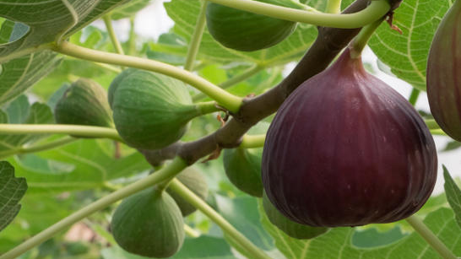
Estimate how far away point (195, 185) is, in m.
0.605
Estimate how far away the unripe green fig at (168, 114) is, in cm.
50.4
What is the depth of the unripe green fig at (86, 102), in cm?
58.2
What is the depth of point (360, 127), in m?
0.400
